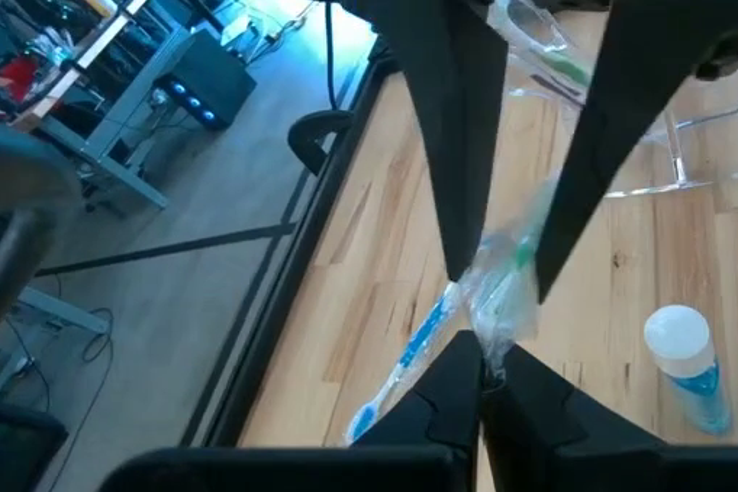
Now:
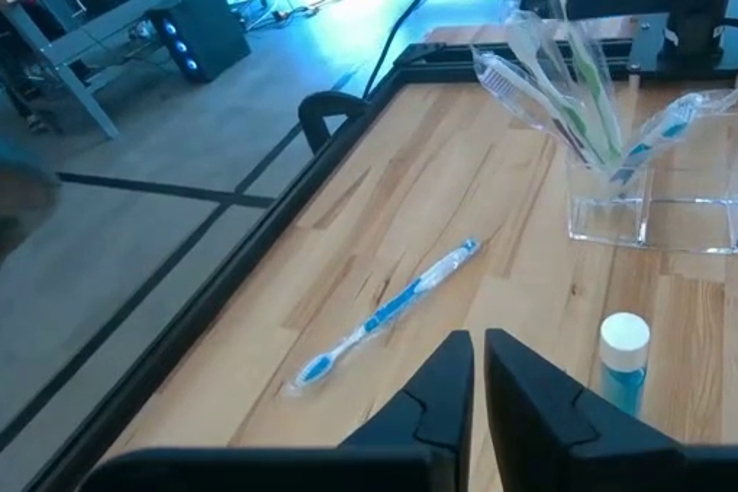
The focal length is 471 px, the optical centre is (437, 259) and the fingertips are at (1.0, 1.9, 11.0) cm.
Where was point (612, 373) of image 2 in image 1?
[675, 380]
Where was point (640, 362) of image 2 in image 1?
[707, 361]
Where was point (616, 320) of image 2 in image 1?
[662, 317]
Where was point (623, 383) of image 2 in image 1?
[694, 391]
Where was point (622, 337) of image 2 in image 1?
[674, 341]
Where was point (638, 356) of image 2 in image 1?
[702, 357]
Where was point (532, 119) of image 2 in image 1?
[509, 84]
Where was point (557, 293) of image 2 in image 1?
[598, 271]
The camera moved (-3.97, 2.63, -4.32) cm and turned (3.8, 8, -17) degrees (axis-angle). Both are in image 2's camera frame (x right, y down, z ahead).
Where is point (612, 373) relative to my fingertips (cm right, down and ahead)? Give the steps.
In image 1: (675, 380)
Lens distortion: small
Without the rotation = (675, 380) rotated by (-3.8, -8, 17) degrees = (555, 460)
Disparity in y = 460 − 373 = 87 px
Pixels from centre = 460 − 259 = 201 px
Depth = (focal length × move down − pixels from centre × move ahead) ÷ disparity = (471 × 2.63 − 201 × (-4.32)) ÷ 87 = (1238.73 − (-868.32)) ÷ 87 = 2107.05 ÷ 87 = 24.2 cm
Right of the camera = (x − centre x) × depth ÷ focal length = (612 − 437) × 24.2 ÷ 471 = 9.0 cm
Down from the camera = (y − centre y) × depth ÷ focal length = (373 − 259) × 24.2 ÷ 471 = 5.9 cm
From the fingertips = (right, down, depth) − fingertips = (9.0, 5.9, 24.2) − (1.0, 1.9, 11.0) = (8.0, 4.0, 13.2) cm
Between the fingers? no
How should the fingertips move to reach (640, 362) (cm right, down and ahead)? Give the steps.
In image 1: (707, 361)
Lens distortion: small
Without the rotation = (707, 361) rotated by (-3.8, -8, 17) degrees = (588, 449)
Disparity in y = 449 − 362 = 87 px
Pixels from centre = 449 − 259 = 190 px
Depth = (focal length × move down − pixels from centre × move ahead) ÷ disparity = (471 × 2.63 − 190 × (-4.32)) ÷ 87 = (1238.73 − (-820.8)) ÷ 87 = 2059.53 ÷ 87 = 23.7 cm
Right of the camera = (x − centre x) × depth ÷ focal length = (640 − 437) × 23.7 ÷ 471 = 10.2 cm
Down from the camera = (y − centre y) × depth ÷ focal length = (362 − 259) × 23.7 ÷ 471 = 5.2 cm
From the fingertips = (right, down, depth) − fingertips = (10.2, 5.2, 23.7) − (1.0, 1.9, 11.0) = (9.2, 3.3, 12.7) cm
Between the fingers? no
